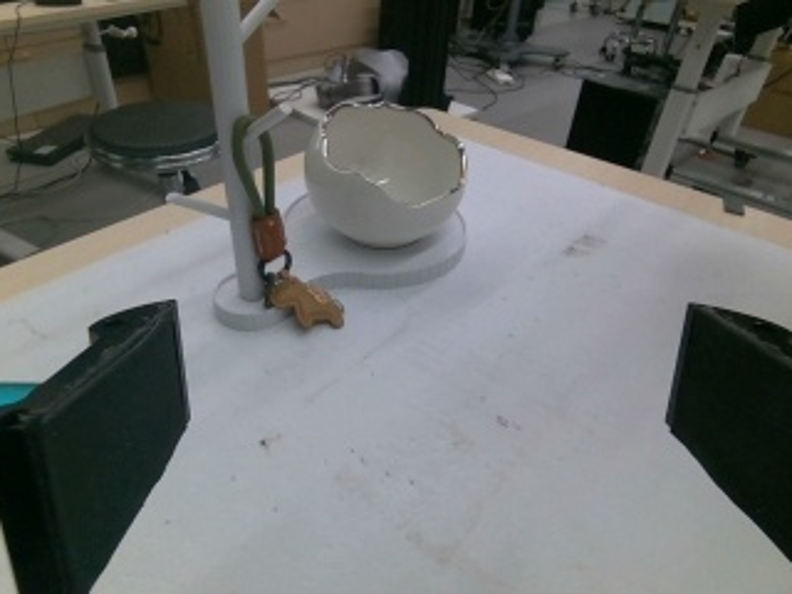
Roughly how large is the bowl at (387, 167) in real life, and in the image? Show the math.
Actual size ≈ 12.7 cm
Edges: (310, 142), (457, 207)
Size in pixels = sqrt((457 - 310)^2 + (207 - 142)^2) = 161 px
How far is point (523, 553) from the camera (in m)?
0.27
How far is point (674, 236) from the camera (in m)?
0.53
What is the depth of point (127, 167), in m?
1.13
